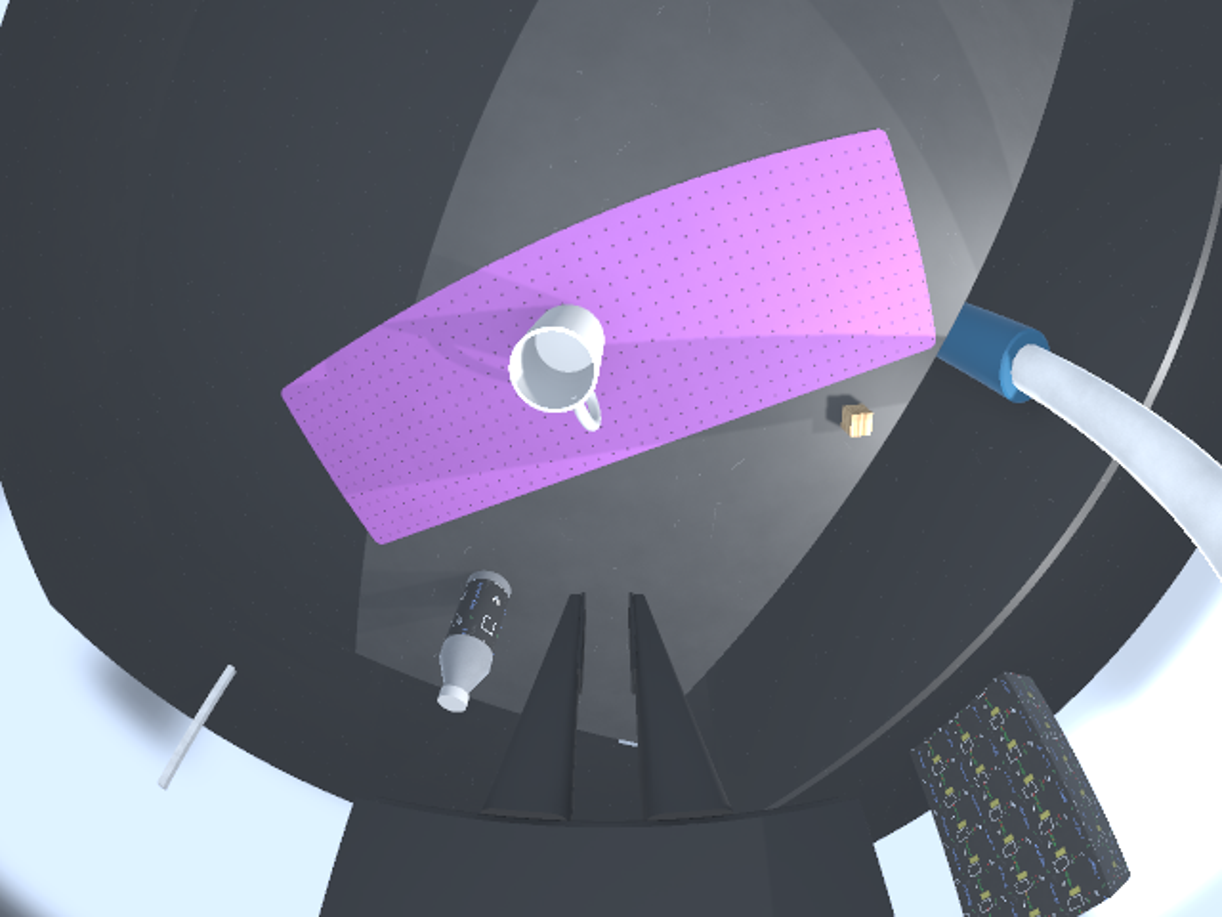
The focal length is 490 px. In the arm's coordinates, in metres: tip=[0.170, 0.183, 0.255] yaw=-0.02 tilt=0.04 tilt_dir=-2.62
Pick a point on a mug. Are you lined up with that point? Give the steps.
Mug: pixel (560, 363)
Spot straight below the gripper: (619, 357)
Error right in the picture ≈ -0.056 m
Error up in the picture ≈ -0.006 m
Picture right, in the arm's axes = (cos(yaw), sin(yaw)) = (cos(-0.02), sin(-0.02)) = (1.000, -0.020)
Picture up, in the arm's axes = (-sin(yaw), cos(yaw)) = (0.020, 1.000)
Move = error right × picture right + error up × picture up = -0.056 × (1.000, -0.020) + (-0.006) × (0.020, 1.000) = (-0.056, -0.005) m
Goal = tip + move = (0.170, 0.183) + (-0.056, -0.005) = (0.114, 0.178) m
Distance to move = √((-0.056)² + (-0.005)²) = 0.056 m
Lined up (within 0.02 m)? 0.056 ≥ 0.02, so no
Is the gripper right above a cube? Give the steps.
Cube: pixel (856, 421)
Spot straight below the gripper: (619, 357)
Error right in the picture ≈ 0.236 m
Error up in the picture ≈ -0.048 m
Picture right, in the arm's axes = (cos(yaw), sin(yaw)) = (cos(-0.02), sin(-0.02)) = (1.000, -0.020)
Picture up, in the arm's axes = (-sin(yaw), cos(yaw)) = (0.020, 1.000)
Move = error right × picture right + error up × picture up = 0.236 × (1.000, -0.020) + (-0.048) × (0.020, 1.000) = (0.235, -0.053) m
Goal = tip + move = (0.170, 0.183) + (0.235, -0.053) = (0.405, 0.130) m
Distance to move = √(0.235² + (-0.053)²) = 0.241 m
Lined up (within 0.02 m)? 0.241 ≥ 0.02, so no
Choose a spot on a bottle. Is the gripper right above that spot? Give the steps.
Bottle: pixel (472, 637)
Spot straight below the gripper: (619, 357)
Error right in the picture ≈ -0.151 m
Error up in the picture ≈ -0.266 m
Picture right, in the arm's axes = (cos(yaw), sin(yaw)) = (cos(-0.02), sin(-0.02)) = (1.000, -0.020)
Picture up, in the arm's axes = (-sin(yaw), cos(yaw)) = (0.020, 1.000)
Move = error right × picture right + error up × picture up = -0.151 × (1.000, -0.020) + (-0.266) × (0.020, 1.000) = (-0.156, -0.263) m
Goal = tip + move = (0.170, 0.183) + (-0.156, -0.263) = (0.014, -0.080) m
Distance to move = √((-0.156)² + (-0.263)²) = 0.306 m
Lined up (within 0.02 m)? 0.306 ≥ 0.02, so no
